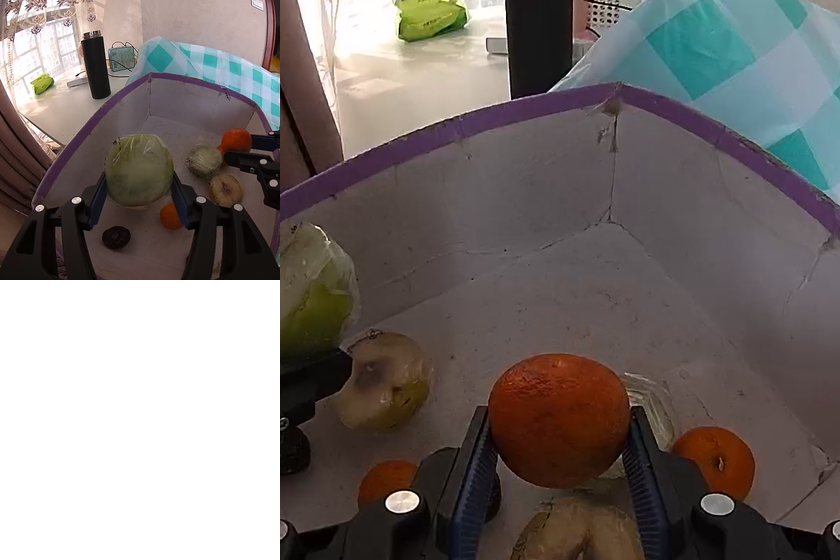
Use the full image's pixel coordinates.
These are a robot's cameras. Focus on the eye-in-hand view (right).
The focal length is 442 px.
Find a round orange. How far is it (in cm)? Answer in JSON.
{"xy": [560, 417], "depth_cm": 10.3}
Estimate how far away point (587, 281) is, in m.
0.300
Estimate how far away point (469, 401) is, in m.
0.250
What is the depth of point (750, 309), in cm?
24.4
